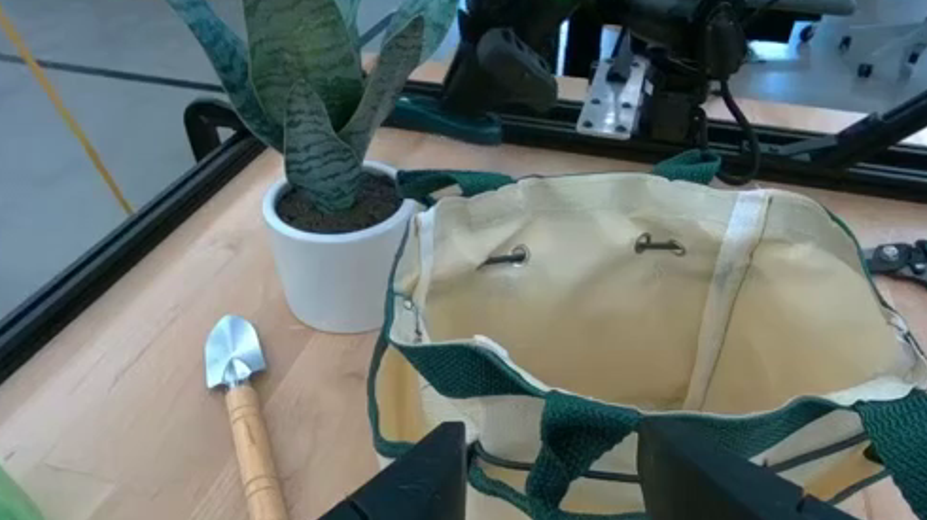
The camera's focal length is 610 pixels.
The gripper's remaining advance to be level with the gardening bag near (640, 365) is 0.163 m.
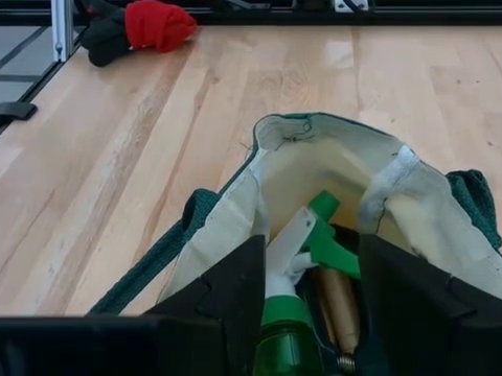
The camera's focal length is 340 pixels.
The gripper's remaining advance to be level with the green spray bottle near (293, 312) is 0.039 m.
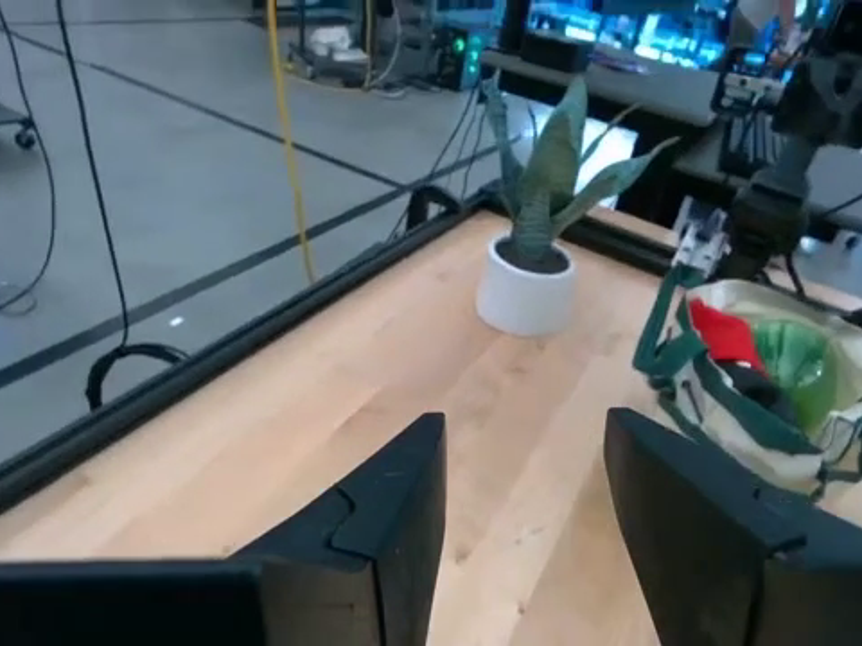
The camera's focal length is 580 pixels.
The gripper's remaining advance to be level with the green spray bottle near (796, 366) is 0.312 m.
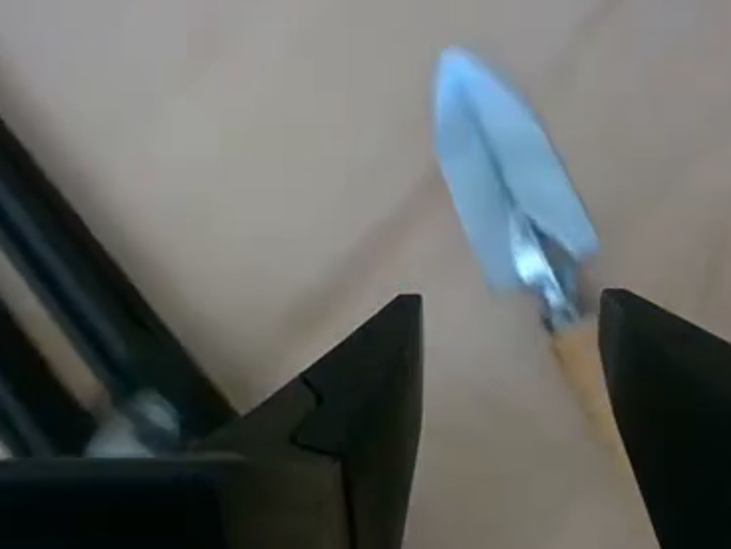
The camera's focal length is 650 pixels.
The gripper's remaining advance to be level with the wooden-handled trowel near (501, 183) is 0.084 m.
